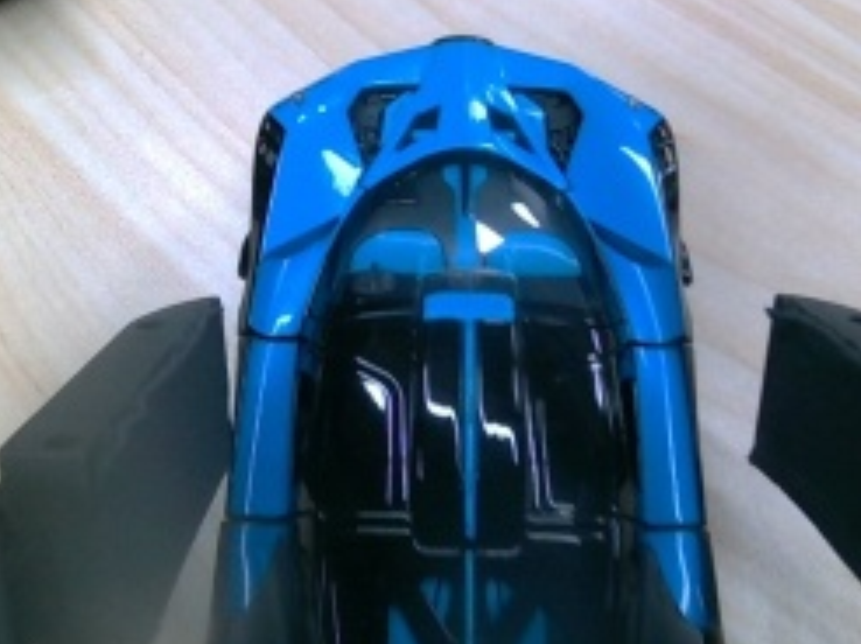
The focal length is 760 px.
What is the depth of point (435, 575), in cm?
7.7
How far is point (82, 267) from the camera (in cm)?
13.9
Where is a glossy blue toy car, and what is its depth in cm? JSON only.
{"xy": [470, 565], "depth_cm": 7.7}
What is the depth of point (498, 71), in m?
0.104
